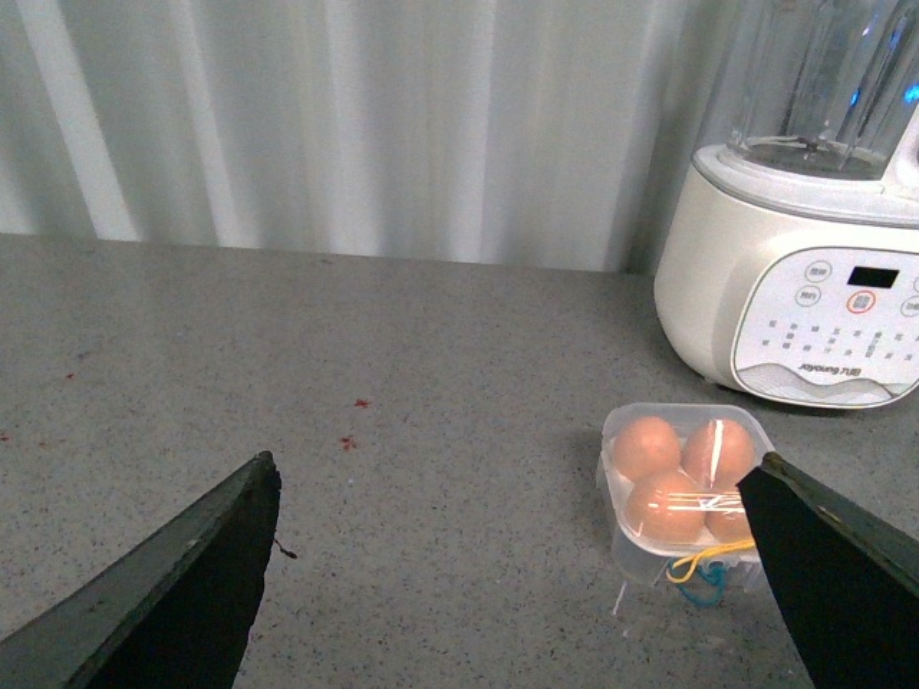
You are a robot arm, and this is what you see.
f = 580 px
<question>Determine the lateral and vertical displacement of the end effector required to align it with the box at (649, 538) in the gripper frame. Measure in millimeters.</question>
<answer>It's 98 millimeters right and 180 millimeters down.</answer>
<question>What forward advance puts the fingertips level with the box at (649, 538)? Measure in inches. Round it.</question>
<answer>Approximately 6 inches.</answer>
